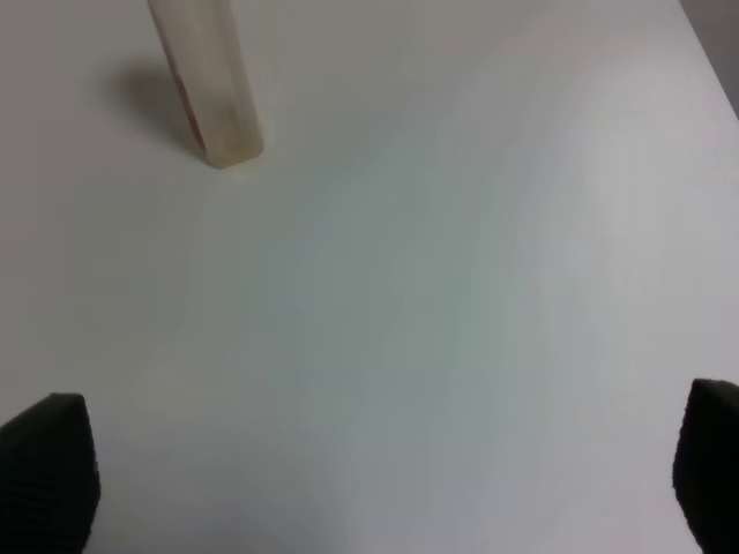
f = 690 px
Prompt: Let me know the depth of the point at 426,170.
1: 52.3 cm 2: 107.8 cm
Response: 1: 52.3 cm

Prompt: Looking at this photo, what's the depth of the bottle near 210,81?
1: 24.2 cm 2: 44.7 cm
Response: 2: 44.7 cm

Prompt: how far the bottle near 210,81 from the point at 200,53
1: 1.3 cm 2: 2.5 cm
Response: 2: 2.5 cm

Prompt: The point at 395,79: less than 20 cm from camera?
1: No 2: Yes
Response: 1: No

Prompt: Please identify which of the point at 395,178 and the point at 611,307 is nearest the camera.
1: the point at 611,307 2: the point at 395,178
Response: 1: the point at 611,307

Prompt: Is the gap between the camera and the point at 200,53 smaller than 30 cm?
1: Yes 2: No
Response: 2: No

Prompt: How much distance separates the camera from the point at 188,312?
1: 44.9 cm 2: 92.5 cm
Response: 1: 44.9 cm

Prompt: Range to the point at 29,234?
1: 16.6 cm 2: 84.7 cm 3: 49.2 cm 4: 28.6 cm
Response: 3: 49.2 cm

